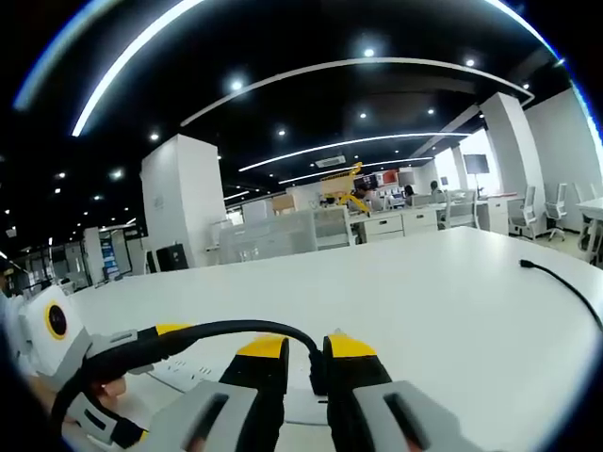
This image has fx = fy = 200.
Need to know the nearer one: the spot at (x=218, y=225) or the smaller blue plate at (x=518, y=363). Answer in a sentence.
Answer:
I can't answer that: there isn't a smaller blue plate in the photo.
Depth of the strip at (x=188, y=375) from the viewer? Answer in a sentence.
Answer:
The distance between the camera and the strip at (x=188, y=375) comes out to 0.153 metres.
